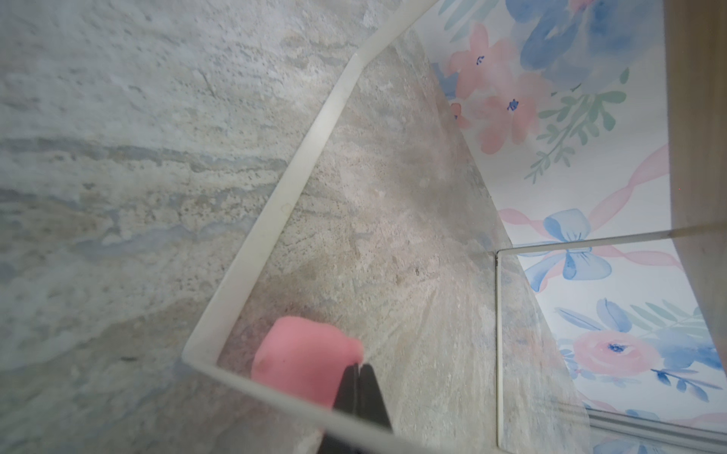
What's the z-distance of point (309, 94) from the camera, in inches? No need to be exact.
6
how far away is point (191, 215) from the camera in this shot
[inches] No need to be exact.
4
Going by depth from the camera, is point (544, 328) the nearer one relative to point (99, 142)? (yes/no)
No.
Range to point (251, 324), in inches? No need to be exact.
4
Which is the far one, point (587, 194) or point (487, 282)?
point (587, 194)
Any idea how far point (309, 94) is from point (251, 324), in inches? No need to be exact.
5
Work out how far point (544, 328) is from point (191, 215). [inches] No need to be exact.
22
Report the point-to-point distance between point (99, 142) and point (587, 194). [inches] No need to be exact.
19
